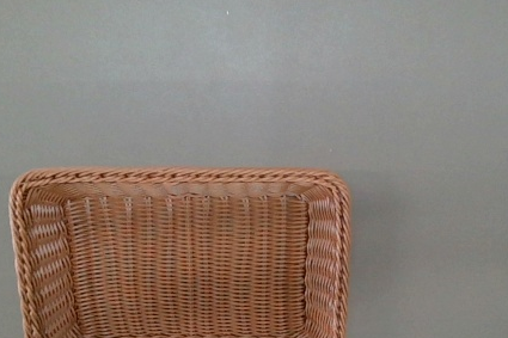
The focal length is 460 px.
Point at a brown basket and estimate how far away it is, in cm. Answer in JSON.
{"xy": [164, 276], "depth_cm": 54.2}
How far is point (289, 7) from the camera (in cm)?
48.3
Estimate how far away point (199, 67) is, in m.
0.494
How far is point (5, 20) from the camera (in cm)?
47.7
